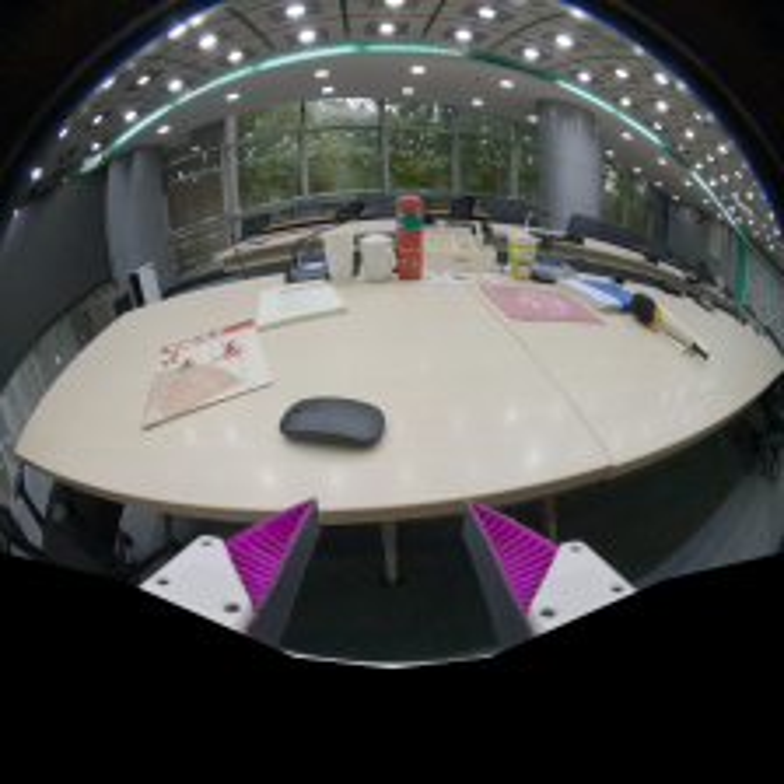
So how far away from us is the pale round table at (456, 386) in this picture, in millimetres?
377
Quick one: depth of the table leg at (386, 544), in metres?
0.824
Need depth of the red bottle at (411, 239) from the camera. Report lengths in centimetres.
69.9
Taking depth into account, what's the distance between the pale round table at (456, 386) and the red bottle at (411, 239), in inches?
19.4
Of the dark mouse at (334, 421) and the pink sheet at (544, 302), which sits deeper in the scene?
pink sheet
